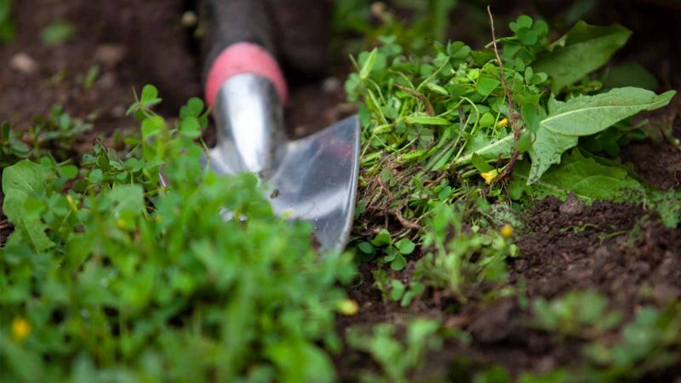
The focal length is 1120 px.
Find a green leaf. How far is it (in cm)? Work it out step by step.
Pixel: (586, 122)
Endpoints: (529, 152), (674, 91)
Apparent span = √((674 - 529)² + (152 - 91)²) = 157 px
Physical span ≈ 6.4 cm
Distance from the camera = focal length · physical span / apparent span = 1120 · 6.4 / 157 = 45.7 cm
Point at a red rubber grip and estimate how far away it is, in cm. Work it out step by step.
Pixel: (244, 65)
Endpoints: (208, 71), (280, 68)
Apparent span = √((280 - 208)² + (71 - 68)²) = 72 px
Physical span ≈ 3.6 cm
Distance from the camera = focal length · physical span / apparent span = 1120 · 3.6 / 72 = 56.0 cm
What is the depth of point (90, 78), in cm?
63.8
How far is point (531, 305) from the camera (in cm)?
39.0
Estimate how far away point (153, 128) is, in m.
0.423
